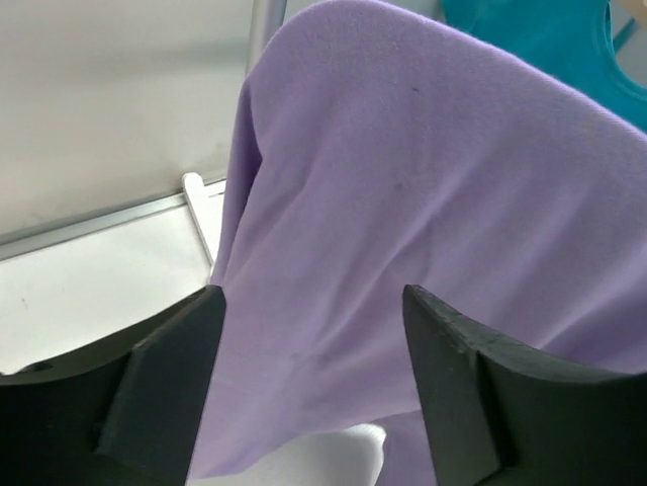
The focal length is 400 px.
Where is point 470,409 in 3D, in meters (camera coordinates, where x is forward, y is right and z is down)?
(0.083, 0.030, 0.034)

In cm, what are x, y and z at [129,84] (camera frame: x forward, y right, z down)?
(46.3, -23.2, -19.4)

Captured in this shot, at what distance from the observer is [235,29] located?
47.4cm

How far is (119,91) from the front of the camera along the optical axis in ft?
1.520

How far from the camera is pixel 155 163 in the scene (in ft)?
1.911

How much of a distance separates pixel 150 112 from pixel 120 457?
517mm

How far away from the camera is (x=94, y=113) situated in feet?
1.538

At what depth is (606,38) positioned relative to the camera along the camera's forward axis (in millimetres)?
465

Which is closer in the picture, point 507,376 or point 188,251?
point 507,376

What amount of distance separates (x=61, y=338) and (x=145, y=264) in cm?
13.8

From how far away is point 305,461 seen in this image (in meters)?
0.479

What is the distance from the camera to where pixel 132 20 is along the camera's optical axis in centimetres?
40.8

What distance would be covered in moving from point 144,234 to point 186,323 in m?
0.536

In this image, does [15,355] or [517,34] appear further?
[517,34]

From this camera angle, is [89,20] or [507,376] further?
[89,20]

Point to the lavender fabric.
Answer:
(426, 192)

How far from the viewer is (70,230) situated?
1.873 ft

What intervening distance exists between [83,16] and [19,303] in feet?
1.178
